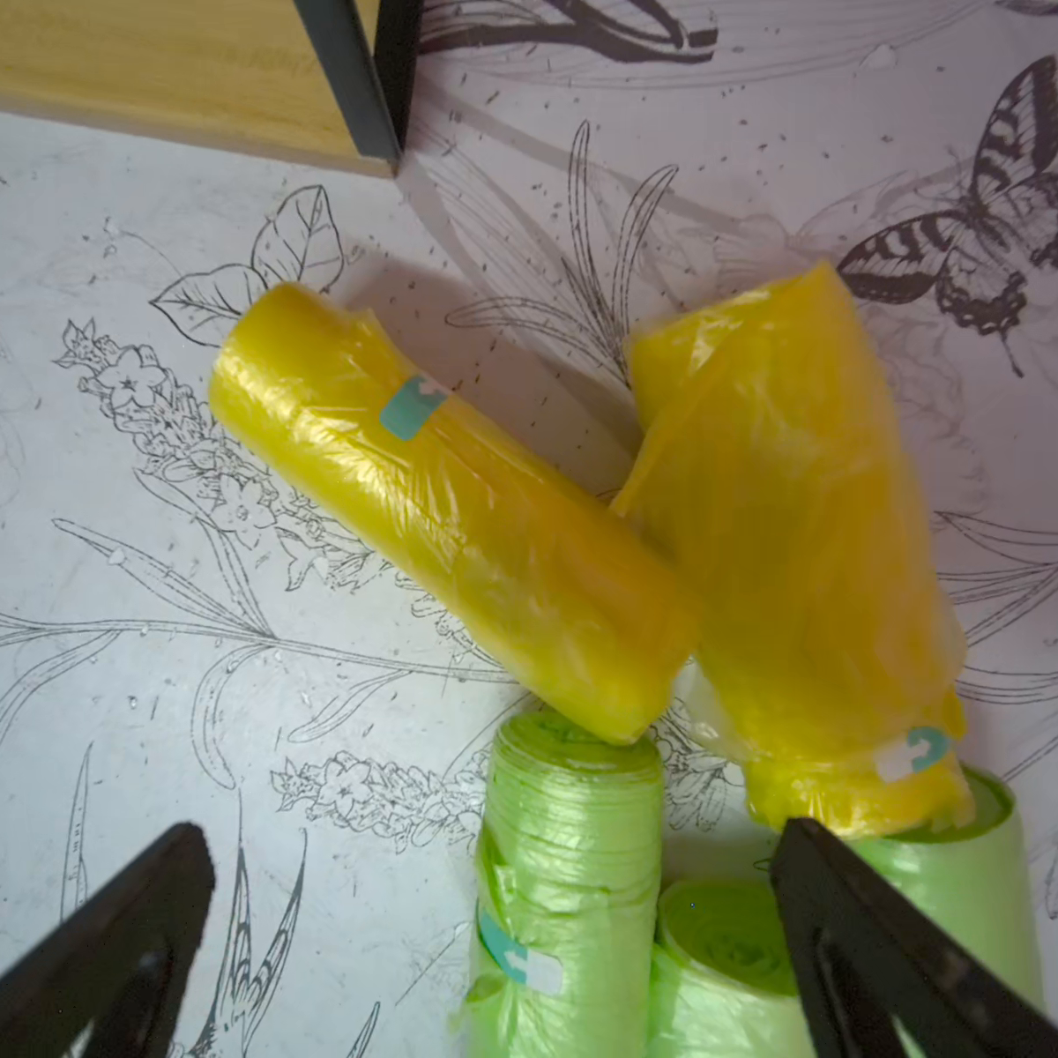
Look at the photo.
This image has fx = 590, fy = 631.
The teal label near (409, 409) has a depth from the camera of 6 inches.
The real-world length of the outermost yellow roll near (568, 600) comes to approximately 5 inches.
